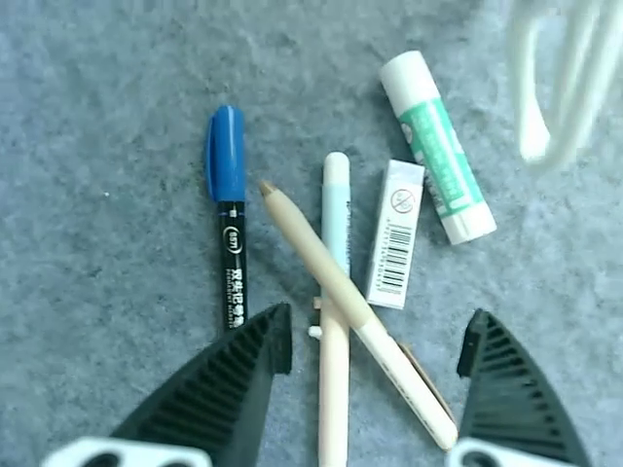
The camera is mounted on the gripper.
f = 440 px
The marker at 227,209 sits 7 in from the camera.
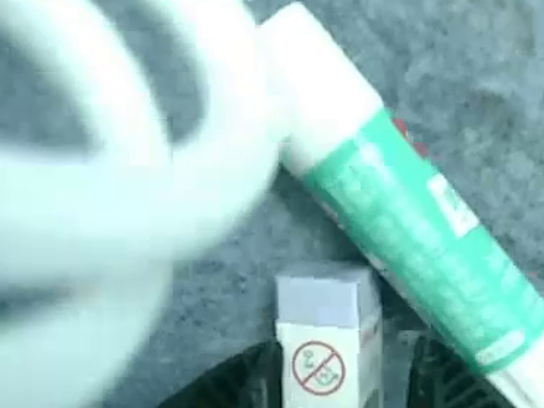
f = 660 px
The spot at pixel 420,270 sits 4 in from the camera.
